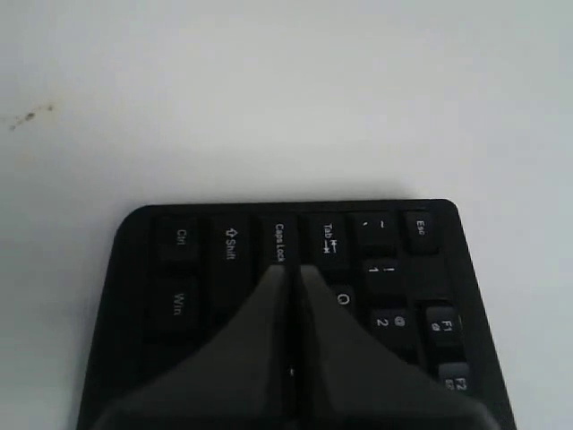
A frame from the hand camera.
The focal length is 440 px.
(1) Tell me the distance from the viewpoint to the spot at [351, 395].
Solution: roughly 5.8 cm
(2) Given the spot at [480, 72] and the spot at [530, 333], return the one farther from the camera.
Solution: the spot at [480, 72]
(3) Depth of the spot at [419, 38] from the viewer?
Solution: roughly 25.4 cm
(4) Tell me the distance from the viewpoint to the spot at [389, 262].
Solution: roughly 16.9 cm
(5) Tell me whether the spot at [90, 184] is closer to the camera than the spot at [55, 350]. Return a boolean.
Solution: false
(6) how far is the spot at [530, 333] from the spot at [419, 38] in real life
Solution: roughly 16.4 cm
